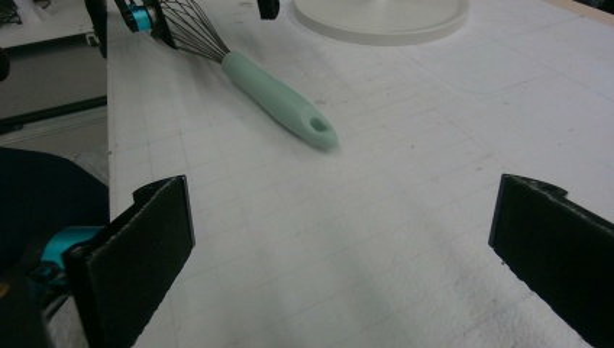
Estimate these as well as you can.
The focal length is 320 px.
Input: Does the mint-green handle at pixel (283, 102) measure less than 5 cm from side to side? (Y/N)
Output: Y
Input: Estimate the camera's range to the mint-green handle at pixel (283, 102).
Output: It's roughly 22.6 cm from the lens.
